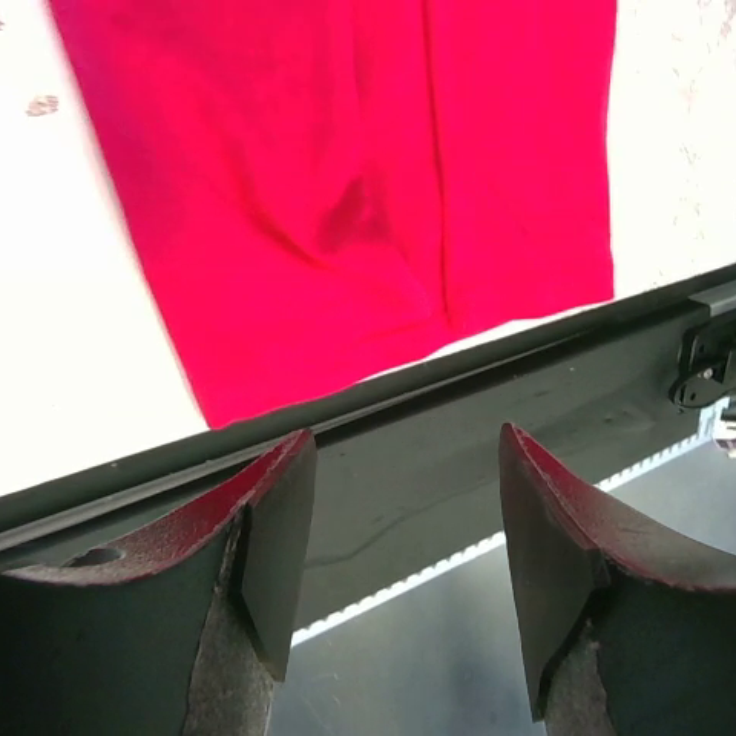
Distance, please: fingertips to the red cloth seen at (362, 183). About 14 centimeters
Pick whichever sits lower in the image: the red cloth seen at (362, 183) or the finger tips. The finger tips
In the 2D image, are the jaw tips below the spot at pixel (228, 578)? No
